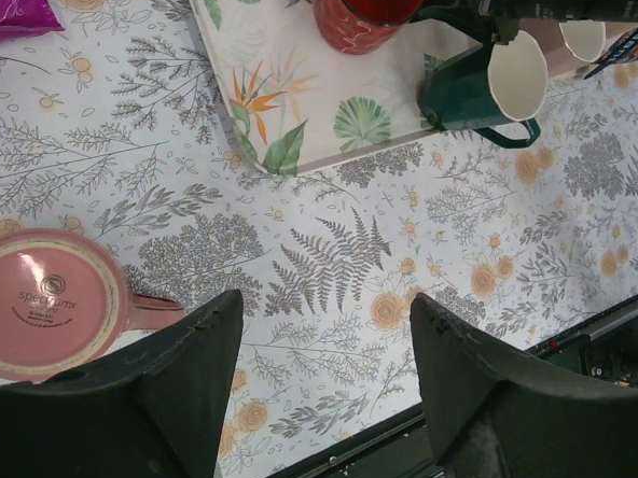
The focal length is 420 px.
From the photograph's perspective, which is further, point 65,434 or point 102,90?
point 102,90

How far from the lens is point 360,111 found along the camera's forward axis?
1.480 ft

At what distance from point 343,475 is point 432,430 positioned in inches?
14.35

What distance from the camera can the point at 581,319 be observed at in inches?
23.38

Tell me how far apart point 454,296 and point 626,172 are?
40.7 centimetres

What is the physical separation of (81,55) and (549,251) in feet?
1.920

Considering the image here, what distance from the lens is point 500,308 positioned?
52.9cm

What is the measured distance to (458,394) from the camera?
0.093m

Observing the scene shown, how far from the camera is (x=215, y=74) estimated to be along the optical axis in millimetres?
377

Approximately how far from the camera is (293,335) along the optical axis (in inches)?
16.27

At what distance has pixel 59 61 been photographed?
344 mm

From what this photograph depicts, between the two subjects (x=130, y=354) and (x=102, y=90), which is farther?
(x=102, y=90)

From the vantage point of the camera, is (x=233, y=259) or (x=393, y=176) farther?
(x=393, y=176)

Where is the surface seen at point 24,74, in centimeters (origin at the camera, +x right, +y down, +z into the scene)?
(-23.1, -12.9, 33.4)

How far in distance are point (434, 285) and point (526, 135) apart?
255mm

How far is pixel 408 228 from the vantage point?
1.562 feet

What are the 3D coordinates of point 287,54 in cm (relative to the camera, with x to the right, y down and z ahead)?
(-3.1, -18.4, 42.0)
